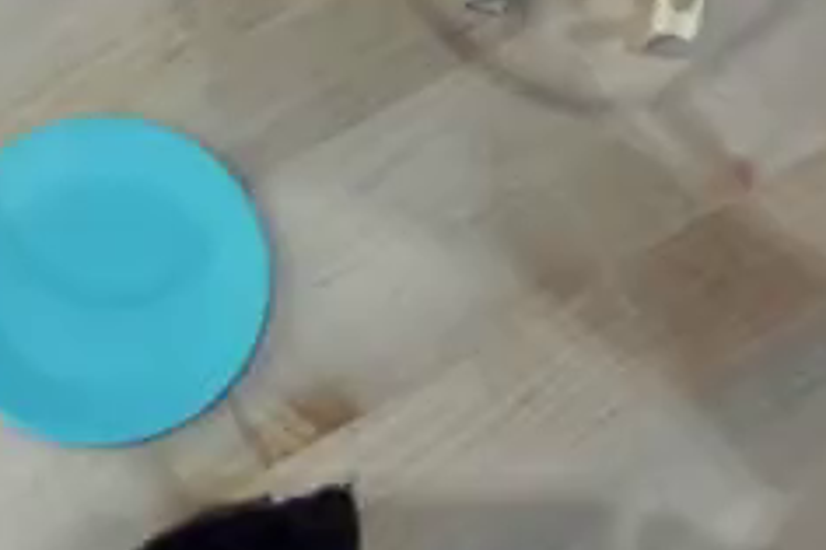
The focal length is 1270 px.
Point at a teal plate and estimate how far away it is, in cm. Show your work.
Location: (103, 282)
Endpoints: (101, 117), (101, 446)
Apparent span = 446 - 117 = 329 px
Actual span ≈ 11.5 cm
Depth = focal length × actual span / apparent span = 1270 × 11.5 / 329 = 44.4 cm
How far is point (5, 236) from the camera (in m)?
0.437
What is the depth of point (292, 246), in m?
0.445
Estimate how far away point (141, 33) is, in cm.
45.6
